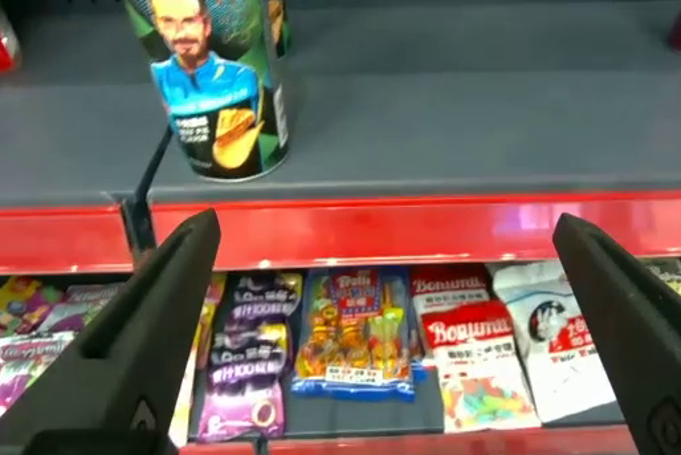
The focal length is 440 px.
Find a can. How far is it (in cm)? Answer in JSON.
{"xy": [206, 37], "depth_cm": 19.5}
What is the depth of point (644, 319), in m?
0.085
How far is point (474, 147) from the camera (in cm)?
27.0
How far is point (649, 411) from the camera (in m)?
0.083
